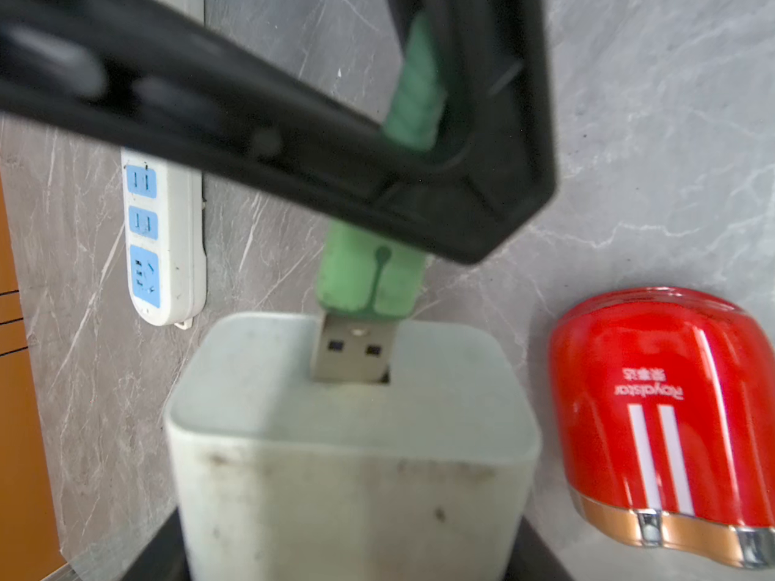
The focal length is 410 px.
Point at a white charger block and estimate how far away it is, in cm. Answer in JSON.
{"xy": [351, 492], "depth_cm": 5.5}
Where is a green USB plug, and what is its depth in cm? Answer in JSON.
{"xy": [371, 271], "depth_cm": 5.6}
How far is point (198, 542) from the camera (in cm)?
6.2
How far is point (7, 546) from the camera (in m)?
0.544
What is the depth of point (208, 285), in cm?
27.5
